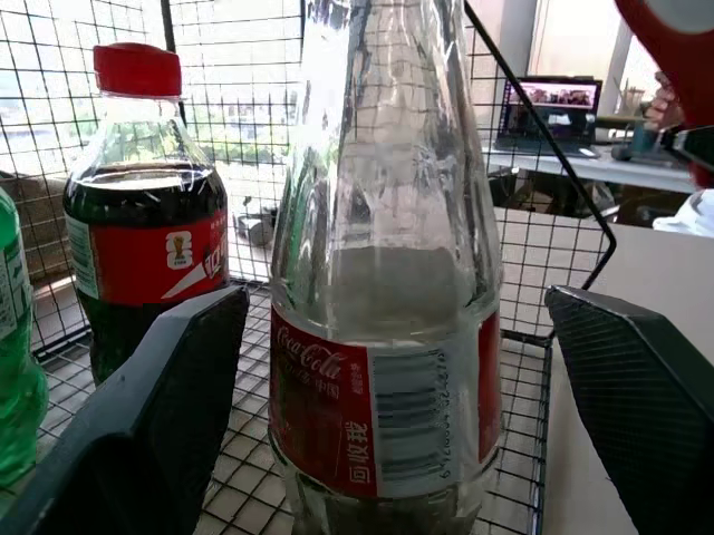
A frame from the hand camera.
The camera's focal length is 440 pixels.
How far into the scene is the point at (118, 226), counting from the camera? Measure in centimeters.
15.9 centimeters

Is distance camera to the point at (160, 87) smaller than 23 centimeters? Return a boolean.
true

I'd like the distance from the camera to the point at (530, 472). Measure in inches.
7.2 inches

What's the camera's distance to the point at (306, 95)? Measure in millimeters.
89 millimeters

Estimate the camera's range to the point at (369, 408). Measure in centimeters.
8.1 centimeters

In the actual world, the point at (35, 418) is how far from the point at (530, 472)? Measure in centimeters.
20.0 centimeters

